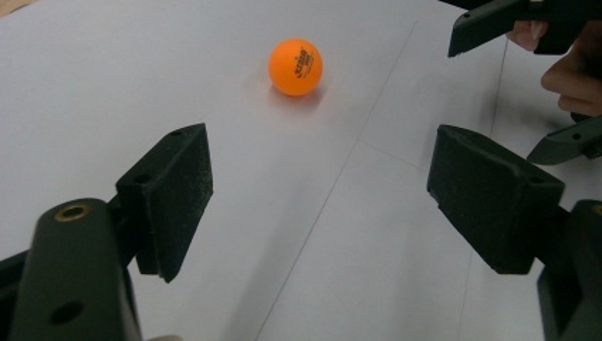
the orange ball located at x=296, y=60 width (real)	3.7 cm.
